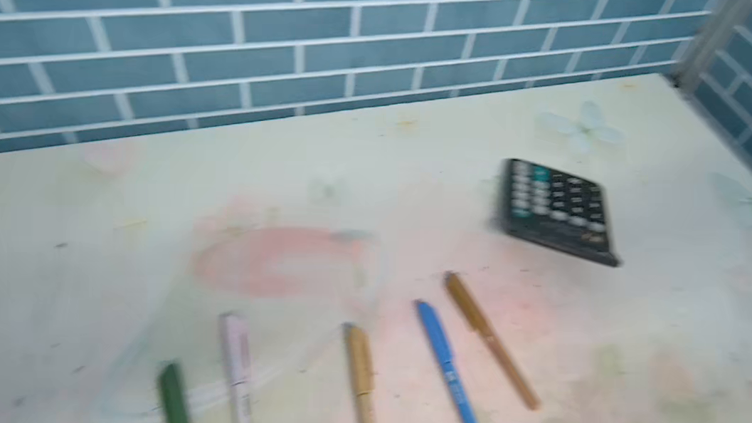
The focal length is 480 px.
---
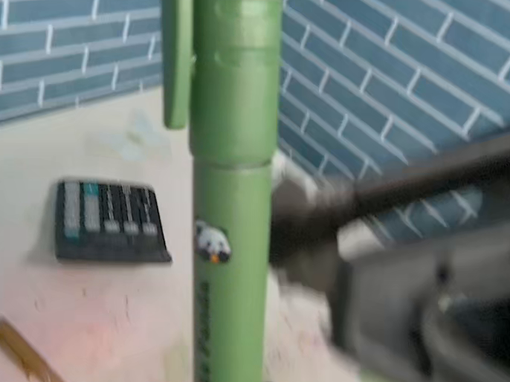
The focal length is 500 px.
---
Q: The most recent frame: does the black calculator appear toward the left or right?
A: left
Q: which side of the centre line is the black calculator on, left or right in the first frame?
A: right
